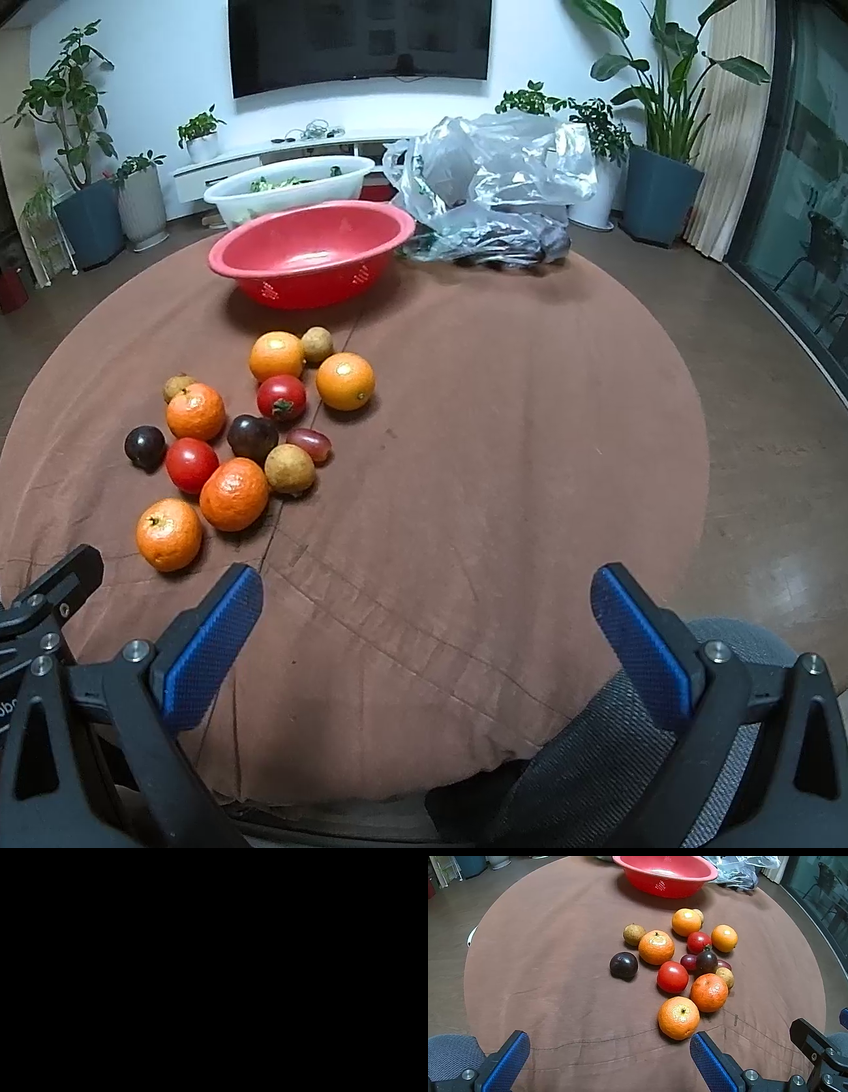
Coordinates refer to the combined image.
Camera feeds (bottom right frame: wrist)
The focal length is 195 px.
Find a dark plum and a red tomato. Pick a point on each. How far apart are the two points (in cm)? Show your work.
Dark plum: at (624, 965), depth ≈ 19.8 cm
Red tomato: at (672, 976), depth ≈ 18.1 cm
Offset in the image plane ≈ 4.7 cm
Depth offset = 19.8 - 18.1 = 1.7 cm
Distance = sqrt(offset in the image plane^2 + depth offset^2) = sqrt(4.7^2 + 1.7^2) = 5.0 cm
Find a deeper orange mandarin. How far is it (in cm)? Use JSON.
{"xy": [709, 992], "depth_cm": 16.3}
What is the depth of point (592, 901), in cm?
30.5
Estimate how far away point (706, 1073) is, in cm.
8.4
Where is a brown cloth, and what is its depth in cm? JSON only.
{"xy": [559, 952], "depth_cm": 23.6}
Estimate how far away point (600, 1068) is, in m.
0.153
